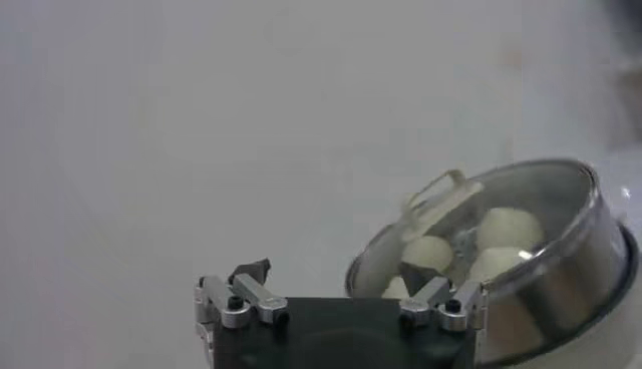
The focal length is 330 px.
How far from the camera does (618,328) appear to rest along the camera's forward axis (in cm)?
27.9

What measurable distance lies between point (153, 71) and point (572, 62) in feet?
3.017

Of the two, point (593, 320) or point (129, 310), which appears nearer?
point (593, 320)

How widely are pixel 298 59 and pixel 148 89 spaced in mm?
299

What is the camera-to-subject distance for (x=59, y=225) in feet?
1.999

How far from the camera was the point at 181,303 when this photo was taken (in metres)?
0.642

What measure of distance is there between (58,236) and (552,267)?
761mm

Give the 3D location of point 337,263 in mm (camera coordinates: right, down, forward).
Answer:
(32, 162, 693)

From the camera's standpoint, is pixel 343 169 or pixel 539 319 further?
pixel 343 169

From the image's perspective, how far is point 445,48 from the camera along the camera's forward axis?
71.0cm

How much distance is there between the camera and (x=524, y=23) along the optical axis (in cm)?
73.5

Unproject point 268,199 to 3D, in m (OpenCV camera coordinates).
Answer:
(-0.110, 0.027, 0.671)

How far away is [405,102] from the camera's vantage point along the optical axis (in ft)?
2.324

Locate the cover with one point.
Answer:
(562, 217)

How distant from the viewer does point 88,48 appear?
0.619 m

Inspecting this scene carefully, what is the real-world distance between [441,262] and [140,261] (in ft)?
1.789

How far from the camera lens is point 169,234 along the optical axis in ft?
2.099
